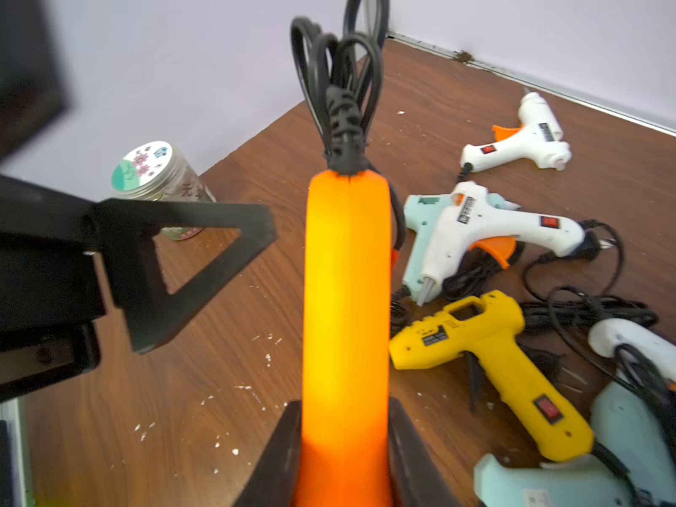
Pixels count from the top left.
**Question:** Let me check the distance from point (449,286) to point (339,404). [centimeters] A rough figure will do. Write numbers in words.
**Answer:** twenty-two centimetres

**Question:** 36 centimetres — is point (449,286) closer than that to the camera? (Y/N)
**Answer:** Y

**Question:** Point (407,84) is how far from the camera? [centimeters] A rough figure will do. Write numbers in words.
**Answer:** forty-nine centimetres

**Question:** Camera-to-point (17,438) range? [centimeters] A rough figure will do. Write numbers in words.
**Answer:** twenty-eight centimetres

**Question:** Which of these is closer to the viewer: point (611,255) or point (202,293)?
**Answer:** point (202,293)

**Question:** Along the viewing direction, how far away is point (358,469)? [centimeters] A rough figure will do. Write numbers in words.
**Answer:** seven centimetres

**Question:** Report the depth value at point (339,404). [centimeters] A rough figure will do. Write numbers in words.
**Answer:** seven centimetres

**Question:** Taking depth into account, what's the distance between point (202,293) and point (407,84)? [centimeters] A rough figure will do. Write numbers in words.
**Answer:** fifty centimetres

